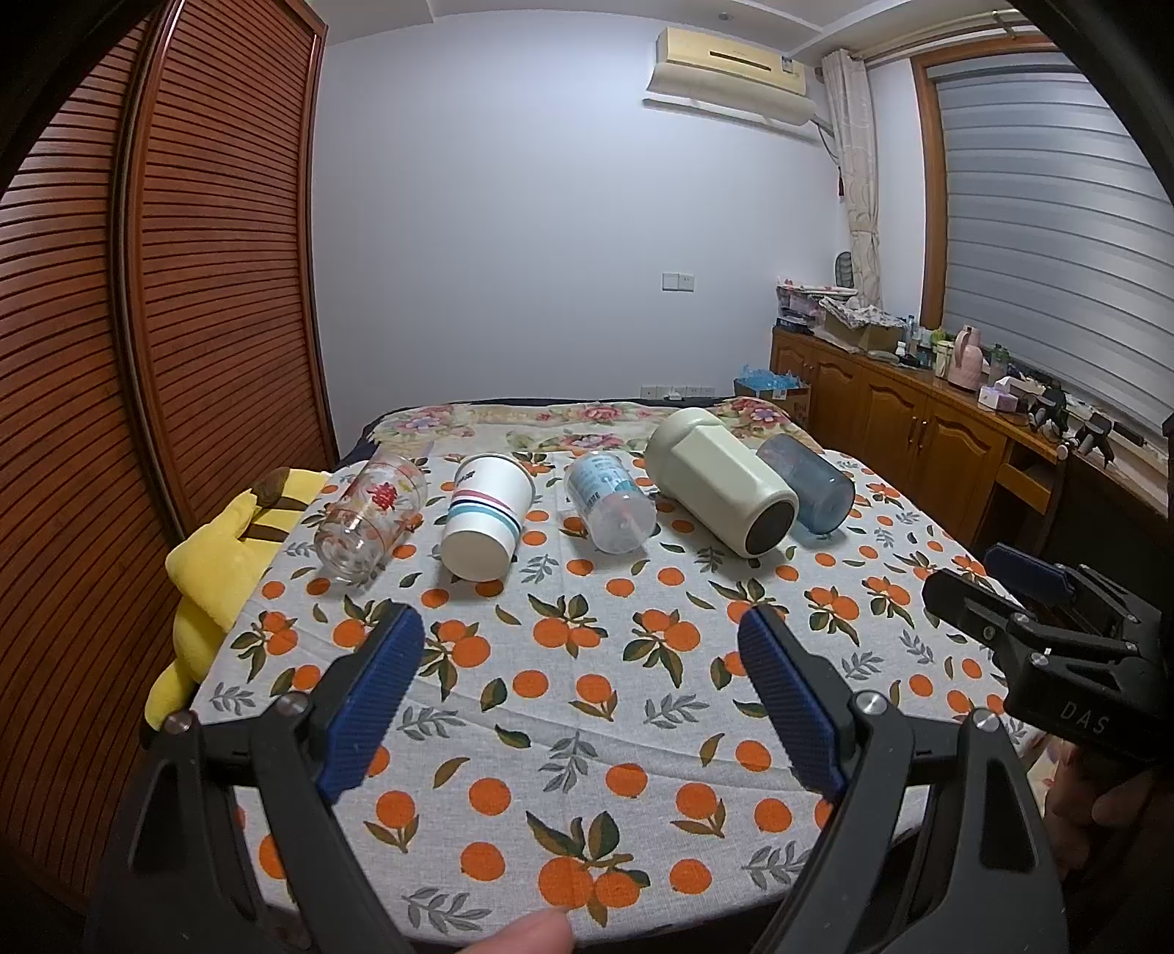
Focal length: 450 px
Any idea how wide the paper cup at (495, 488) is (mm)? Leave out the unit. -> 55
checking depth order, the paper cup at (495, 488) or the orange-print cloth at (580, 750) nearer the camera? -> orange-print cloth
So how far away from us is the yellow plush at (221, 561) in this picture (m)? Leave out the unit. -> 0.409
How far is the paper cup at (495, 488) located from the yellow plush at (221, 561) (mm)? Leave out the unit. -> 389
